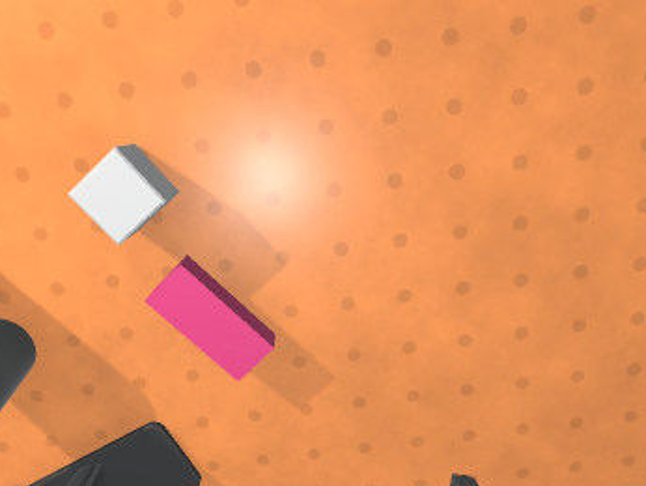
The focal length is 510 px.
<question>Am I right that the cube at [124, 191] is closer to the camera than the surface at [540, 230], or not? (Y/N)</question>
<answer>Y</answer>
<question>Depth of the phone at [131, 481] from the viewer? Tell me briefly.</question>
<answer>Approximately 39.7 cm.</answer>
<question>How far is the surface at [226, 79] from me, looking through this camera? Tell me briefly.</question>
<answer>The depth is 34.0 cm.</answer>
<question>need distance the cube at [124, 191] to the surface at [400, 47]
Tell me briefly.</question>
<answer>About 19.6 cm.</answer>
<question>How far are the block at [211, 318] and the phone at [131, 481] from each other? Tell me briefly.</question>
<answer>16.9 cm</answer>
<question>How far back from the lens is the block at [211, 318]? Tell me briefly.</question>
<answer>Looks like 35.1 cm.</answer>
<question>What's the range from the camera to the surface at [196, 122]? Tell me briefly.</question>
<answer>That's 34.5 cm.</answer>
